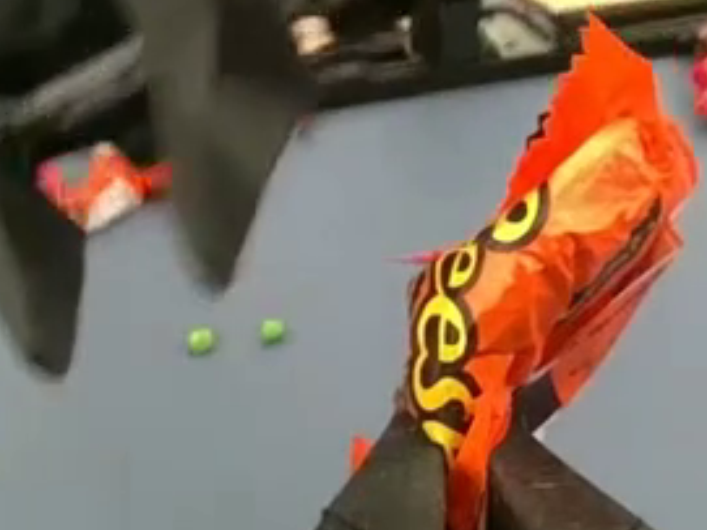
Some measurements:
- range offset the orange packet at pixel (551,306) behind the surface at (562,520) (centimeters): 2.4
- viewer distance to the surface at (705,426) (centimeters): 36.0
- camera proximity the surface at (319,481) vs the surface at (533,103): surface at (319,481)
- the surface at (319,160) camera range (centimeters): 57.3
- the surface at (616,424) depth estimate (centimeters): 36.6
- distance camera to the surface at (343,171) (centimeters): 55.8
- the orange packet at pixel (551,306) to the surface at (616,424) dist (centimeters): 29.2
